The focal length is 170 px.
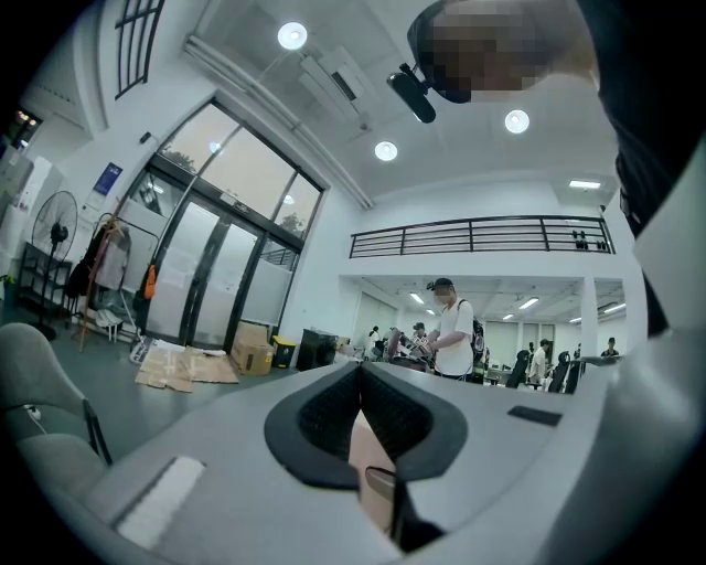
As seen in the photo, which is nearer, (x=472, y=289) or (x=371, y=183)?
(x=472, y=289)

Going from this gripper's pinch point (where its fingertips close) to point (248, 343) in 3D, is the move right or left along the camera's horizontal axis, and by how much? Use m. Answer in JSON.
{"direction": "left", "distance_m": 1.517}

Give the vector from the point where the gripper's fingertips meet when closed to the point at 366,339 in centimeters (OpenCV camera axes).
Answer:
(39.6, 182.1, 501.8)

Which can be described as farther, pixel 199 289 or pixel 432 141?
pixel 432 141

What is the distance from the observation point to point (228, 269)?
94.34 inches

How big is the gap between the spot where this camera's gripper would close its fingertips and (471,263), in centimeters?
313.7

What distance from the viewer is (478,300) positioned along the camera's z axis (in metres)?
3.842

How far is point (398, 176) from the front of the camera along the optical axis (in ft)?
13.337

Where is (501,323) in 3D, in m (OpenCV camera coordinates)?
(5.704, 1.679, 5.113)

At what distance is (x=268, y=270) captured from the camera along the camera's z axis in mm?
2974

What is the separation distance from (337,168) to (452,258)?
3.208m

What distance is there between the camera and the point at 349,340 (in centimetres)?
436.7

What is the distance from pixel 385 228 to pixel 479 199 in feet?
7.225

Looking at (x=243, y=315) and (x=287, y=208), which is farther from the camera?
(x=287, y=208)

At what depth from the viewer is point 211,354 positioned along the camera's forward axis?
6.582ft

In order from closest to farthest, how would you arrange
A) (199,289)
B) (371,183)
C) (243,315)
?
(199,289) < (243,315) < (371,183)

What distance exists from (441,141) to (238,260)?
4.906 meters

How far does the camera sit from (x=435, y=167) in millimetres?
3472

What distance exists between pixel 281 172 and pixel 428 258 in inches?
139.11

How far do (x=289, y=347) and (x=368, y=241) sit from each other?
2968 millimetres

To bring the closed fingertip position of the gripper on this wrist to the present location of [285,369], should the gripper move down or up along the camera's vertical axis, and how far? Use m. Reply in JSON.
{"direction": "down", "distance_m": 1.508}

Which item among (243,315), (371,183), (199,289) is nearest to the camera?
(199,289)

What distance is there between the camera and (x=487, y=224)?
2.586m

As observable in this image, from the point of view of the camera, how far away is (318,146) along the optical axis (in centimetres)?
293.2

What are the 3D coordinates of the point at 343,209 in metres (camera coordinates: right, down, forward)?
(-0.275, -1.877, 4.155)

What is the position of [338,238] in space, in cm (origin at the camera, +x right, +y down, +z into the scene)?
(-39.5, -103.4, 403.1)

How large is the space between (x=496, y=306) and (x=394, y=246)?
348.8 centimetres
